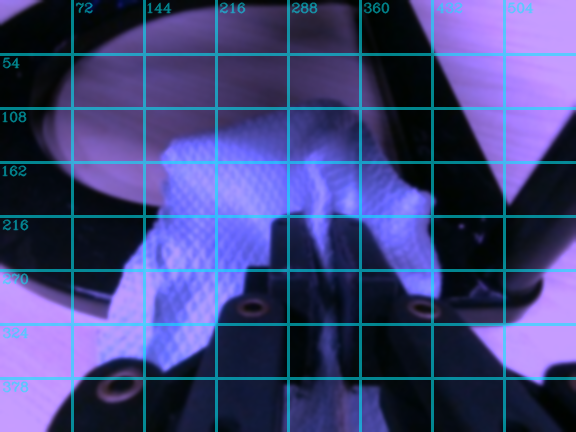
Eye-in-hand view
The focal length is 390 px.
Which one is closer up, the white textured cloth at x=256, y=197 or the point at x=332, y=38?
The white textured cloth at x=256, y=197.

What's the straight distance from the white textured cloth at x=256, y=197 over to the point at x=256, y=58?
5.7 in or so.

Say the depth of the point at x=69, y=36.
Approximately 8.5 in.

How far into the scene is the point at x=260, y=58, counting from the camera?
It's roughly 8.8 in from the lens.

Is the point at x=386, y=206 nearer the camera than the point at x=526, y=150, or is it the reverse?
The point at x=386, y=206 is closer to the camera.

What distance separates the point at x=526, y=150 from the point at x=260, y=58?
The distance is about 5.6 in.

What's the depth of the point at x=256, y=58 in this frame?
About 8.8 in.

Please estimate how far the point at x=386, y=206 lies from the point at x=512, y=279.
Around 1.4 in.

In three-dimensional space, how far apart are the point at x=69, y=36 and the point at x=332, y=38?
6.0 in

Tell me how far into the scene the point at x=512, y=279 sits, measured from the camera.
Around 3.8 in.

